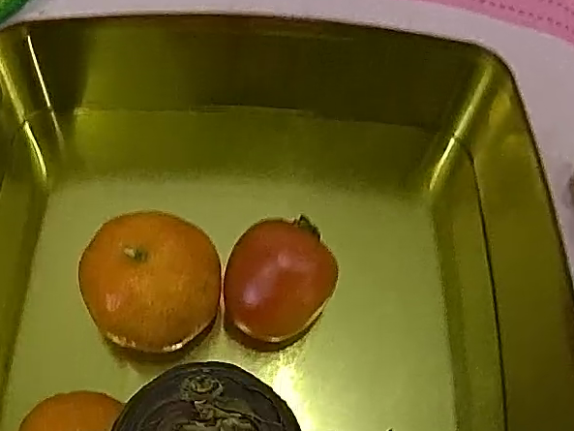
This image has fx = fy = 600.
the tomato @ (278, 285) width (centimetres) ... 3.2
the tomato @ (278, 285) distance to camera (centimetres) ... 16.2
the gold tray distance from viewpoint (centimetres) ... 20.8
